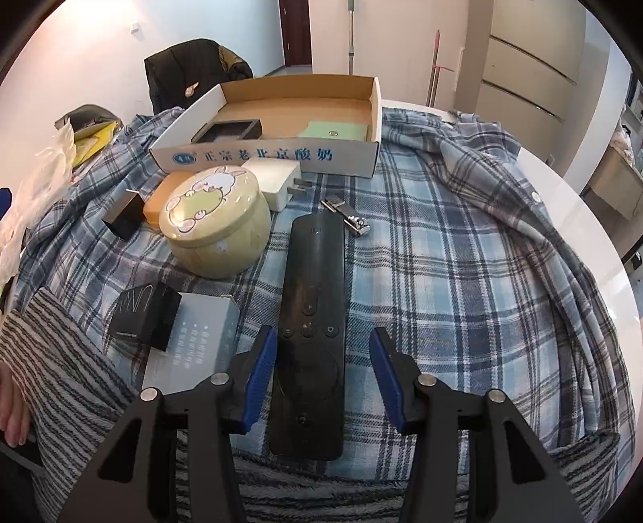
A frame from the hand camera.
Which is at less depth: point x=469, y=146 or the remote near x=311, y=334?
The remote near x=311, y=334, it seems.
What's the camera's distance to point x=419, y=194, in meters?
Around 0.196 m.
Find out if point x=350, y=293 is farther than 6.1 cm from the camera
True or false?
true
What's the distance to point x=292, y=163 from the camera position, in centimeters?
Around 19.1 cm.
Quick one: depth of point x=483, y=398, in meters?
Approximately 0.061 m.
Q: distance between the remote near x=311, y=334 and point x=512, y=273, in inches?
Just about 6.3 in.
